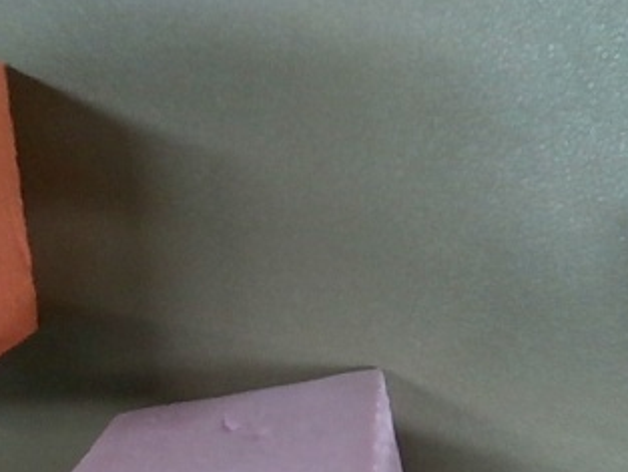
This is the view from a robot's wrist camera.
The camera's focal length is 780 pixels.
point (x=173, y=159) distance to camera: 16.6 cm
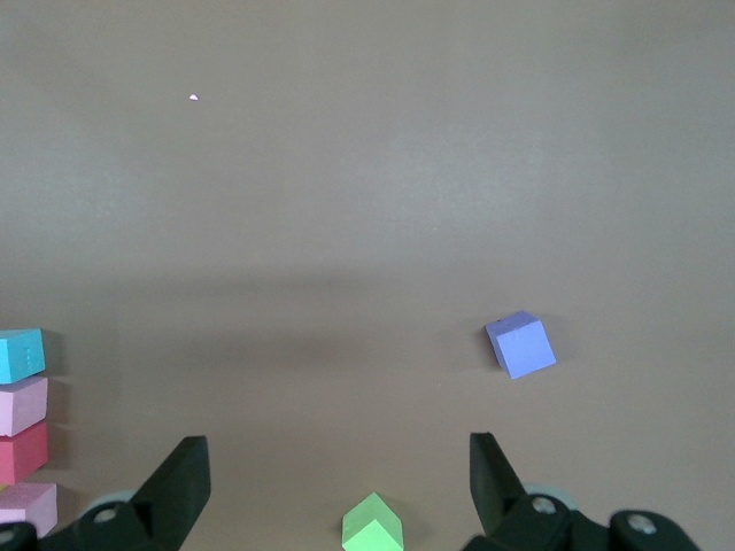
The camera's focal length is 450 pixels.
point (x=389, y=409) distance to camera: 61.9 cm
